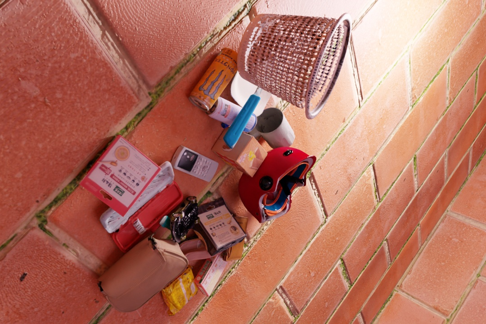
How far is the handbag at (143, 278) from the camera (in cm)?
96.8
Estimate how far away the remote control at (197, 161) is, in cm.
102.9
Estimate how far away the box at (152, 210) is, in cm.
94.6
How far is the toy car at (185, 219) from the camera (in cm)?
101.2
